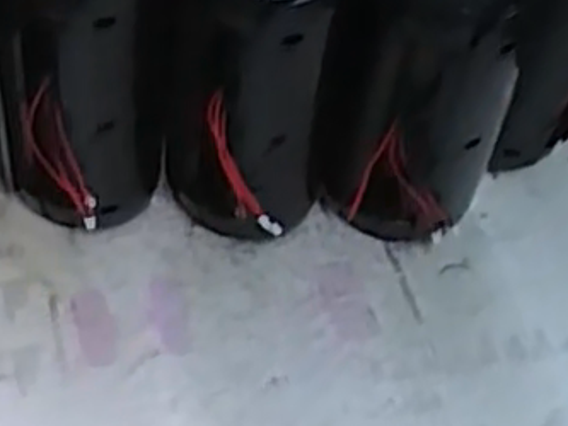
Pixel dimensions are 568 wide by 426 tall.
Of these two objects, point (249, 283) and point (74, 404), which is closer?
point (74, 404)

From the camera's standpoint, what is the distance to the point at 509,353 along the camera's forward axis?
45.6cm

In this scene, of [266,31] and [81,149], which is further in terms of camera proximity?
[81,149]

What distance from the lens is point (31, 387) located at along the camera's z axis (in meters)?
0.412

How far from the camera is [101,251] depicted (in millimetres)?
458

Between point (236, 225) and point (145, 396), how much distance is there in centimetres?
8.1

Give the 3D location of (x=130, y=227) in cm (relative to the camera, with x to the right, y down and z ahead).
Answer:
(-6.4, 0.6, 46.5)

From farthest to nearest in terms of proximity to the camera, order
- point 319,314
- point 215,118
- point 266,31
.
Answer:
point 319,314 → point 215,118 → point 266,31

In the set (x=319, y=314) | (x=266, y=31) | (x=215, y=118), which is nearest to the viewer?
(x=266, y=31)

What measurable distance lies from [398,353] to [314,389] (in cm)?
3.9

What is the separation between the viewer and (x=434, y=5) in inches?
14.96

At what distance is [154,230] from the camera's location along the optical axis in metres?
0.466

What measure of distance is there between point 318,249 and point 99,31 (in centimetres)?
15.0

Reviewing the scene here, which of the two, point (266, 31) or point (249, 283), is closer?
point (266, 31)

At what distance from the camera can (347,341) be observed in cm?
44.4

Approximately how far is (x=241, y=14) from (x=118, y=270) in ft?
0.415

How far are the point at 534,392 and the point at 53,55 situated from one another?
0.223m

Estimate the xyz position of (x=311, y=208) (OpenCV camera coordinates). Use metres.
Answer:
(0.011, -0.002, 0.479)

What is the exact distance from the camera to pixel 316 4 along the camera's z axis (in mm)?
368

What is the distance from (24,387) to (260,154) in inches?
4.84

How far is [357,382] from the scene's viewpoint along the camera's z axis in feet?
1.415

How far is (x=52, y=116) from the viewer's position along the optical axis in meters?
0.410

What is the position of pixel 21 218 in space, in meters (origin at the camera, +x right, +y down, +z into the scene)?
(-0.108, 0.003, 0.459)
